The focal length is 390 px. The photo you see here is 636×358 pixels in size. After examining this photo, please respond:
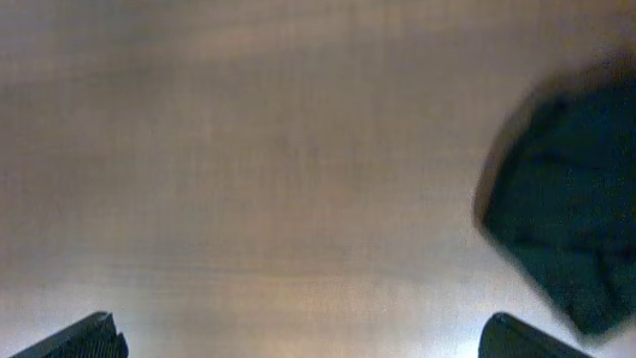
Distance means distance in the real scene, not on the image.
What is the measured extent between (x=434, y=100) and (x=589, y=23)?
0.582 ft

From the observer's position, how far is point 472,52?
439 millimetres

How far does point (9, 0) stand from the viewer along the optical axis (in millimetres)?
520

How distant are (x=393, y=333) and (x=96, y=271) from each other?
362mm

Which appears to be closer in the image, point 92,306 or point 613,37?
point 613,37

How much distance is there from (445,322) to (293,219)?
196 millimetres

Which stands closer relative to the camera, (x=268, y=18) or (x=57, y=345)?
(x=57, y=345)

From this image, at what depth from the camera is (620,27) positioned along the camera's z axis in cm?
42.4

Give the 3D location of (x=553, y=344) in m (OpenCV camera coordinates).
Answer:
(0.045, 0.031, 0.075)

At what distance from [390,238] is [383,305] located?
73 mm

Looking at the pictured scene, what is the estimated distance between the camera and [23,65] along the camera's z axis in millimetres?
507

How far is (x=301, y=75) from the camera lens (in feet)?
1.507

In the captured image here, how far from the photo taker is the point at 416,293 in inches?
16.54

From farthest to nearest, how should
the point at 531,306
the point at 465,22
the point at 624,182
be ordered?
the point at 465,22
the point at 531,306
the point at 624,182

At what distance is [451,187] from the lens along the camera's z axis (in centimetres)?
42.7

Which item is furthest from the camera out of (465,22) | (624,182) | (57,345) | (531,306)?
(465,22)

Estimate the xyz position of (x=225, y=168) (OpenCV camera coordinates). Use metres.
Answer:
(-0.109, -0.013, 0.459)

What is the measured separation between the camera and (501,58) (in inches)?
17.10

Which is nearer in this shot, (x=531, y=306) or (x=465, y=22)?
(x=531, y=306)

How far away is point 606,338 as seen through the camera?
1.292 feet

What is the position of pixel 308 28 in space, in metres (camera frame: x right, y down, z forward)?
(-0.011, -0.177, 0.464)

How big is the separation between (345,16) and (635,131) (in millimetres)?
311

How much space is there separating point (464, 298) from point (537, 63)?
0.861 ft
